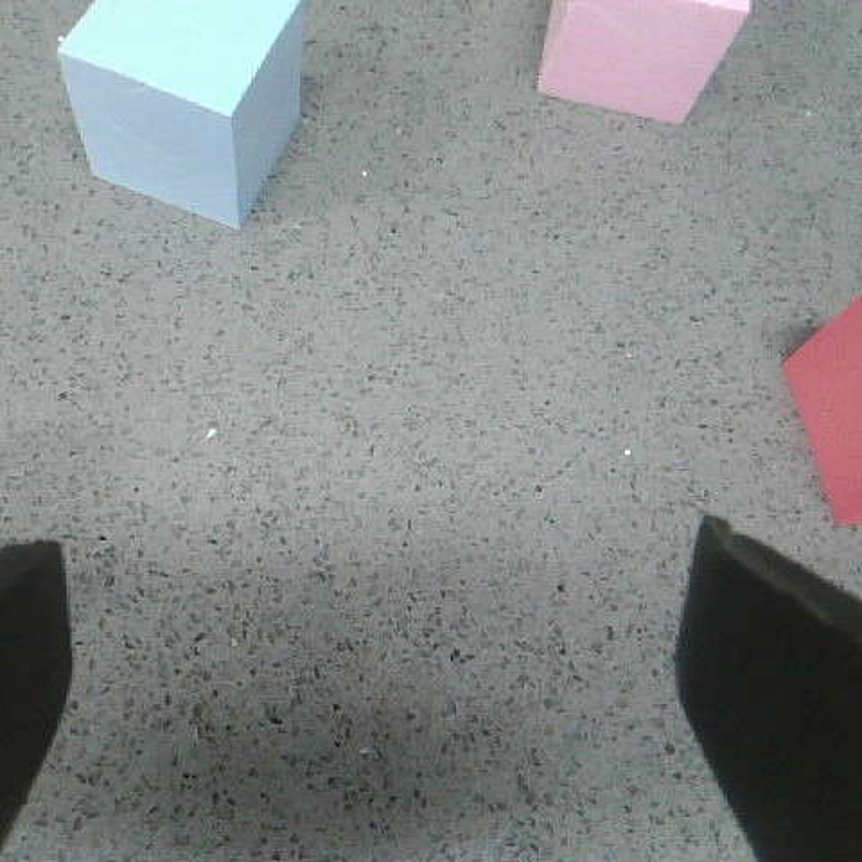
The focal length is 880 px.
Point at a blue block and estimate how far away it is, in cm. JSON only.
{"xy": [184, 88], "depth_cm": 27.6}
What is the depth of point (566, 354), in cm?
31.9
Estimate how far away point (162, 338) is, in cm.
30.6
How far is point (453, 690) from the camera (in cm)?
26.5
